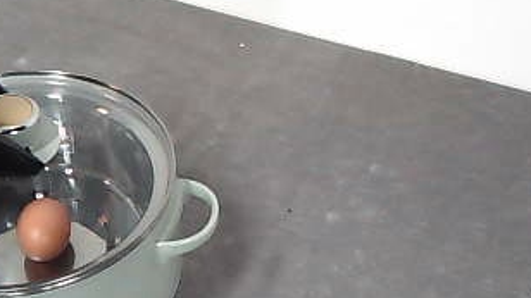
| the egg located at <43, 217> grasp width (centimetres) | 4 |
